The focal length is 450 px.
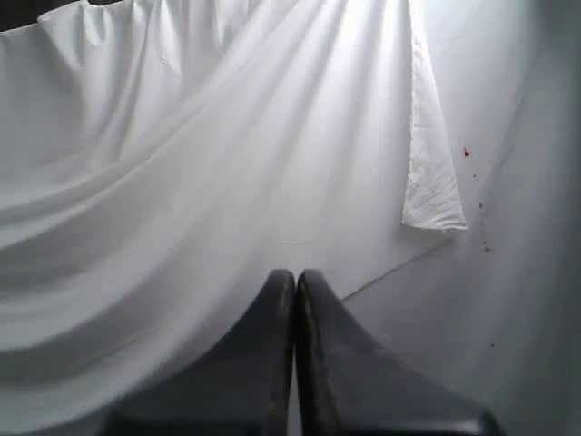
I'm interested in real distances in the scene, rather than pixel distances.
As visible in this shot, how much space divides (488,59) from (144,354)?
123.7 centimetres

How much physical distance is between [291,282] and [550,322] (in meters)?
1.23

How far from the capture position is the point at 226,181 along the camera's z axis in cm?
120.6

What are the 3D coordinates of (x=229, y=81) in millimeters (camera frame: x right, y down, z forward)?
(-156, -304, 1149)

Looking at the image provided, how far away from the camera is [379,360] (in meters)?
0.07

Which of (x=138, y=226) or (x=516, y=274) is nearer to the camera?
(x=516, y=274)

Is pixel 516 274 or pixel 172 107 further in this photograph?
pixel 172 107

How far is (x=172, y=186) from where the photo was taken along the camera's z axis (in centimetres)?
124.9

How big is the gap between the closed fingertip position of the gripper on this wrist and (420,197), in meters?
1.00

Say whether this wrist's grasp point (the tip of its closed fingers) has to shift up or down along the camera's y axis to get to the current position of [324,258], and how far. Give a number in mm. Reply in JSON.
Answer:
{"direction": "down", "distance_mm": 122}

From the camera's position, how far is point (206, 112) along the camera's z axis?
3.872ft

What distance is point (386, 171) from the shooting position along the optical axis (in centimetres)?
109.7

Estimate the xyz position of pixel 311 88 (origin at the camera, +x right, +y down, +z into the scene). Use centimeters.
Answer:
(5.4, -27.6, 110.8)

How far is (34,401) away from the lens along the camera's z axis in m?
1.50

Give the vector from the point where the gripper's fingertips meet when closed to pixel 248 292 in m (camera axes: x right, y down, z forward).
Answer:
(-0.118, 0.223, 1.126)

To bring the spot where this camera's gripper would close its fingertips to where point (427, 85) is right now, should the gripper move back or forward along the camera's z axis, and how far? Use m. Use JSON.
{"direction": "forward", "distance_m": 0.913}

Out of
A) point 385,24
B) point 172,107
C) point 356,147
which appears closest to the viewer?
point 385,24

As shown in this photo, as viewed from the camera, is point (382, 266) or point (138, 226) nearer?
point (382, 266)

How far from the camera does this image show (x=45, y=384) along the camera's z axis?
4.826 ft

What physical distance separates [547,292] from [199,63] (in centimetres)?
104.1

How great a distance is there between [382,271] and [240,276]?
0.39 metres

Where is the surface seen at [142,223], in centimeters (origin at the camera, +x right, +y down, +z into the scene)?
(-42.5, 6.9, 129.7)

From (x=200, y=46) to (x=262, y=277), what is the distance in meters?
0.63

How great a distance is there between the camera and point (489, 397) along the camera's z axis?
1191 millimetres

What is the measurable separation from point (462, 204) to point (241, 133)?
585 millimetres

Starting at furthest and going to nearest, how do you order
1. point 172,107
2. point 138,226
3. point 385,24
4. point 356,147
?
1. point 138,226
2. point 172,107
3. point 356,147
4. point 385,24

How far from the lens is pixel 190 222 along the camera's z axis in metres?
1.25
